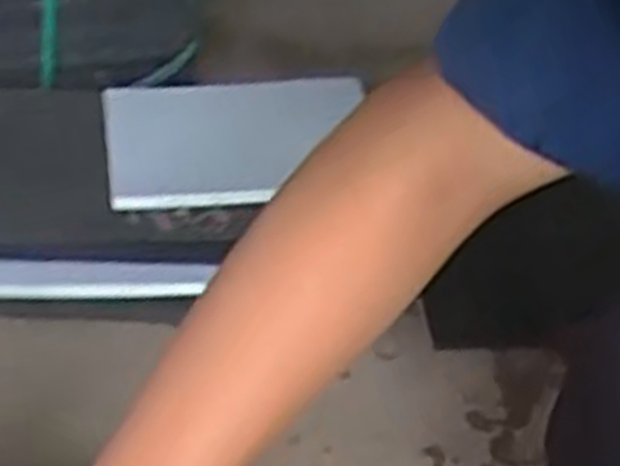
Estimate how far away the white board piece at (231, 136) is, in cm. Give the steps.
Opposite edges: (102, 113), (362, 100)
Physical size ≈ 26.2 cm
Size in pixels = √((362 - 102)² + (113 - 100)²) = 260 px
Focal length ≈ 1070 px
Distance = focal length × physical size / size in pixels = 1070 × 26.2 / 260 = 107.8 cm
